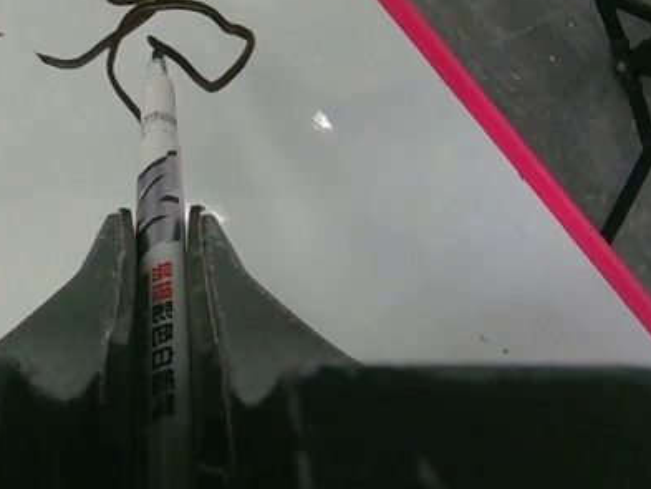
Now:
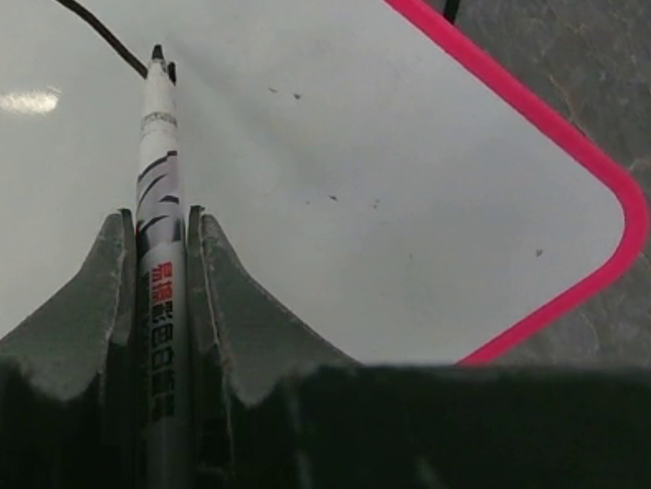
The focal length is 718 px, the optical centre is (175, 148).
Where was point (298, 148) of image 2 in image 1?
hidden
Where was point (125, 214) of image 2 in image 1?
on the gripper
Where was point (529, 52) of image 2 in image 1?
out of view
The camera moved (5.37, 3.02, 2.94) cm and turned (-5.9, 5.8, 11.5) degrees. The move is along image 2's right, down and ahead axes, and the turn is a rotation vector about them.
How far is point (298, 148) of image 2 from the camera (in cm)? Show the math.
Match in image 1: hidden, so can't triangulate
Estimated depth: about 20.3 cm
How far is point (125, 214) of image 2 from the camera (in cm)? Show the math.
Match in image 1: it moves with the camera, so can't triangulate
Estimated depth: about 13.7 cm
